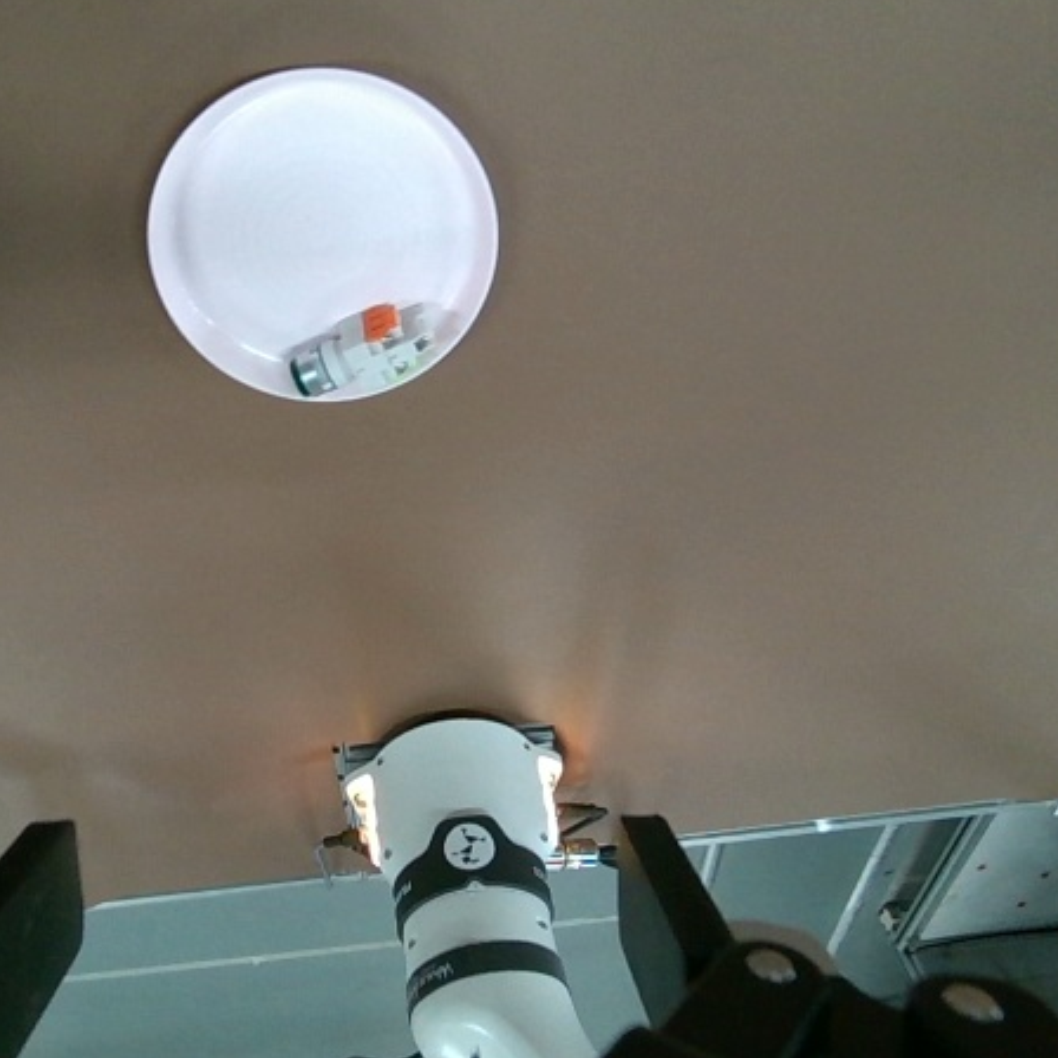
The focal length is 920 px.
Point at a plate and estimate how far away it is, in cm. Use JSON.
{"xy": [322, 194], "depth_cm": 48.1}
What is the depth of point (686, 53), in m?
0.458
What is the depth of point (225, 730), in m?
0.751
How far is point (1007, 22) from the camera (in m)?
0.462
